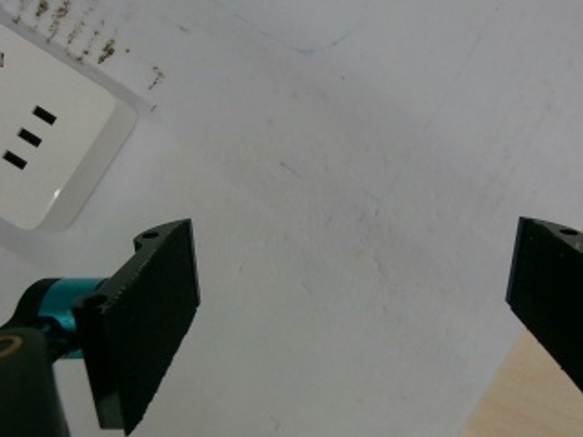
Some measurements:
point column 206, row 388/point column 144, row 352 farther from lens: point column 206, row 388
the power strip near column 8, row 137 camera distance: 0.21 metres
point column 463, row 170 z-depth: 0.24 metres
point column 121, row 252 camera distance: 0.24 metres
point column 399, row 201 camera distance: 0.24 metres
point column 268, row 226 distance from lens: 0.24 metres
